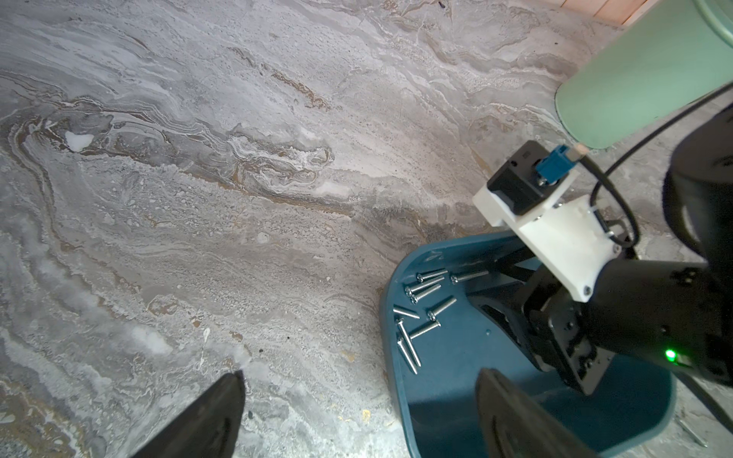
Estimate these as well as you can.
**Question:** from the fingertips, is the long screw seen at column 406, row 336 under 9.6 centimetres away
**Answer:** no

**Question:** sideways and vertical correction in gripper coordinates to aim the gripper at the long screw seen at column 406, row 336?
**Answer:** right by 4.2 centimetres and down by 9.7 centimetres

